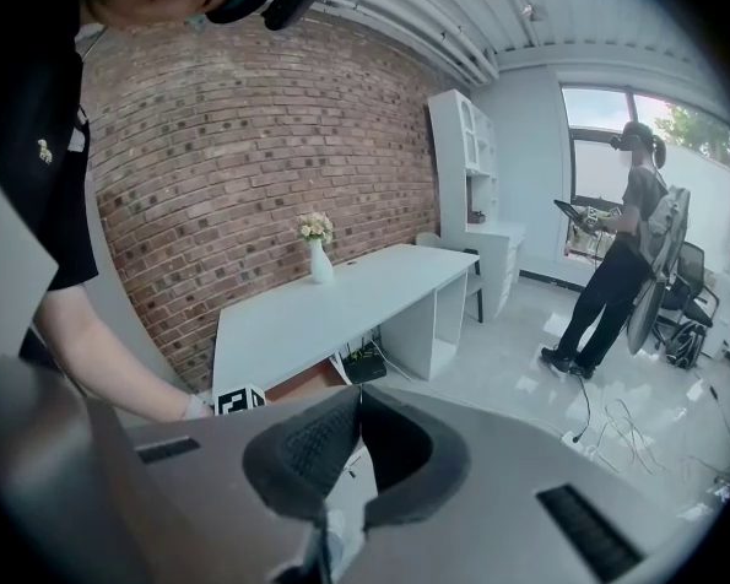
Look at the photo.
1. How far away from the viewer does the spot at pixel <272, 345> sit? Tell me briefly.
About 48.9cm.
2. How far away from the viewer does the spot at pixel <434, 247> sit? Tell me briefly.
About 144.6cm.
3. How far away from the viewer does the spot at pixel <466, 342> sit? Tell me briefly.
About 129.4cm.
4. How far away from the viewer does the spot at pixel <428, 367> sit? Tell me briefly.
About 102.3cm.
